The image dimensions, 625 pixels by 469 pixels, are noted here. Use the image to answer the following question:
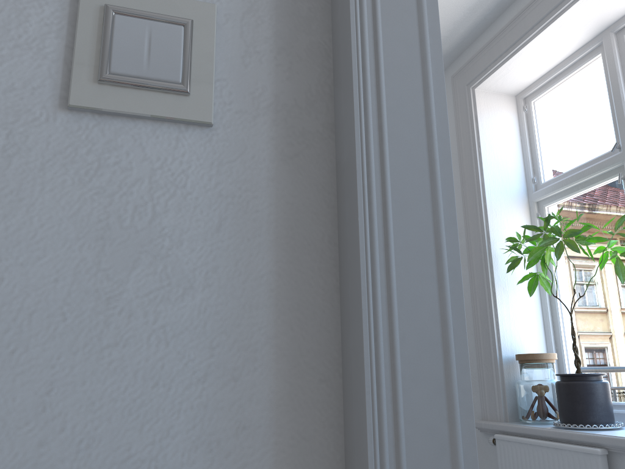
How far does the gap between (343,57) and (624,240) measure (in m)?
2.53

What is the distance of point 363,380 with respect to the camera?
44 cm

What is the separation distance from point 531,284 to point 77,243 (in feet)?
9.03

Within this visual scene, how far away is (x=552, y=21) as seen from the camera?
2648mm

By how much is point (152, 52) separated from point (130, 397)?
0.98ft

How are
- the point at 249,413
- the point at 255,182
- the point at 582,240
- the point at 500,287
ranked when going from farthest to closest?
1. the point at 500,287
2. the point at 582,240
3. the point at 255,182
4. the point at 249,413

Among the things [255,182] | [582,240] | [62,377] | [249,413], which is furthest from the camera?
[582,240]

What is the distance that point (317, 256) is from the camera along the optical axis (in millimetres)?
503

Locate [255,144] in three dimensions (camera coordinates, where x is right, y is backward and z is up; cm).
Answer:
(-5, -51, 9)

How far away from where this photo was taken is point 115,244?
45cm

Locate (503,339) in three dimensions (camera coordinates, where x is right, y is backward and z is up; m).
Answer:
(1.02, -2.88, -0.53)

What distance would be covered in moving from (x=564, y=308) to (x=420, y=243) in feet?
9.08

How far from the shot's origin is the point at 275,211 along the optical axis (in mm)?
501

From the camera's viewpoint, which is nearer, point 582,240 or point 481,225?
point 582,240

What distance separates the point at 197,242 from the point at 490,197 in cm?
285

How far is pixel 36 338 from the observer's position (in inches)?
16.3

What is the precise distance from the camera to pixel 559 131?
3.04m

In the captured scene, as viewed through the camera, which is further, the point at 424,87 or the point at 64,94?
the point at 424,87

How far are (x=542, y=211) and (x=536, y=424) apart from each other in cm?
118

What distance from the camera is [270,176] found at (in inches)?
20.0

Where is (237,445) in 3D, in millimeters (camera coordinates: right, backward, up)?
(-61, -441, -168)

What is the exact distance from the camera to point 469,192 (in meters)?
3.19

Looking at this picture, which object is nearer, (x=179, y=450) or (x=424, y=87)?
(x=179, y=450)
